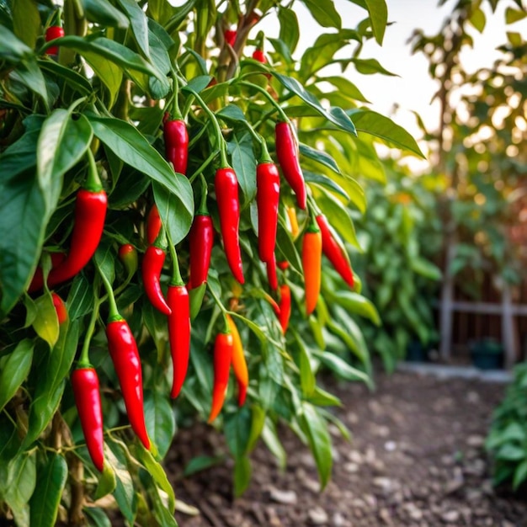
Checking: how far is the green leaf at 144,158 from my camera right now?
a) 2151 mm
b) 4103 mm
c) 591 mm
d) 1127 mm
c
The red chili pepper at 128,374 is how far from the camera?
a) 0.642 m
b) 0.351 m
a
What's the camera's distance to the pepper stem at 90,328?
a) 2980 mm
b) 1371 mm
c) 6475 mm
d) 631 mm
d
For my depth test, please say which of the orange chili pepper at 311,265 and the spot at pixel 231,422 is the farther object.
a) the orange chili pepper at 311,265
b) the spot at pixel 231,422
b
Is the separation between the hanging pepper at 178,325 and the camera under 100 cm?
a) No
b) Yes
b
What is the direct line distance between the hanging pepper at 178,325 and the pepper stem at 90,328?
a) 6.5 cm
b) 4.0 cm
a
